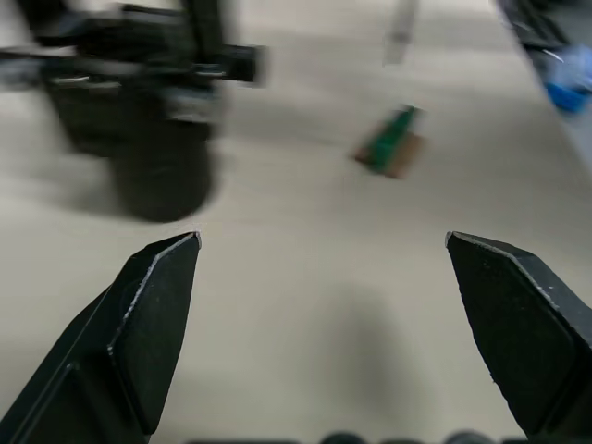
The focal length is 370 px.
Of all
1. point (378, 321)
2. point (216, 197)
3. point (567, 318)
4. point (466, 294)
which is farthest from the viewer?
point (216, 197)

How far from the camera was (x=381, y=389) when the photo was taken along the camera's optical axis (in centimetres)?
10.9

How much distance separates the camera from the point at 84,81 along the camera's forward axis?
0.348 ft

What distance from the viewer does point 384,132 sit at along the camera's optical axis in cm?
19.5

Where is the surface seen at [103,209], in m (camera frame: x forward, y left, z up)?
(0.157, 0.083, 0.005)

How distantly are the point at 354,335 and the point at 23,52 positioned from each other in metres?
0.14

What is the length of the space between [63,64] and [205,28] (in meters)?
0.04

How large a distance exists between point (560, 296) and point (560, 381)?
0.047 feet

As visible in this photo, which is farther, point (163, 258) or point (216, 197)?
point (216, 197)

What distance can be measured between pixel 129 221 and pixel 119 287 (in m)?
0.09

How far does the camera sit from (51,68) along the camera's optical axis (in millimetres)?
106

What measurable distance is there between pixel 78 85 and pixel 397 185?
13.3cm

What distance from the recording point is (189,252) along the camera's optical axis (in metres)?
0.09

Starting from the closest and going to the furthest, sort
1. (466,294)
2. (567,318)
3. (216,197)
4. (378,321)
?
(567,318) < (466,294) < (378,321) < (216,197)

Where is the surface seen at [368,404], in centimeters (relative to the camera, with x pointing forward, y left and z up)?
(10.7, -2.2, -5.4)

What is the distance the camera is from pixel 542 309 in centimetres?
6.4

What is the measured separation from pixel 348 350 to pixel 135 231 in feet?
0.32

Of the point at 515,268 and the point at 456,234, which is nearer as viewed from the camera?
the point at 515,268

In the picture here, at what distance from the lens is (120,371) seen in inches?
2.33

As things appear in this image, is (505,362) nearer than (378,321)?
Yes

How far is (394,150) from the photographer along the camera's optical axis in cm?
18.7

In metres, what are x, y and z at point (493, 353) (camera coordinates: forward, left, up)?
(0.077, -0.042, -0.028)

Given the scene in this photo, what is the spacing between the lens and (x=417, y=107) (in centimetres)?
21.8
